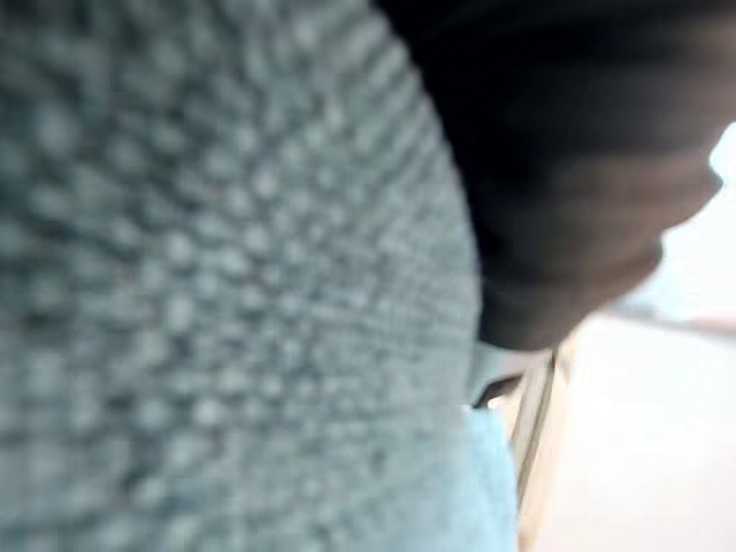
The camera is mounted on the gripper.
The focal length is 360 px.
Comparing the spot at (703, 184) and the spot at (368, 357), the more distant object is the spot at (368, 357).
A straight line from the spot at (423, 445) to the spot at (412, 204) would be 4.4 centimeters long.
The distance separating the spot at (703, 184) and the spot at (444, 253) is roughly 4.6 centimeters.
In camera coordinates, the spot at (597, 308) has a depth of 6.5 centimeters.
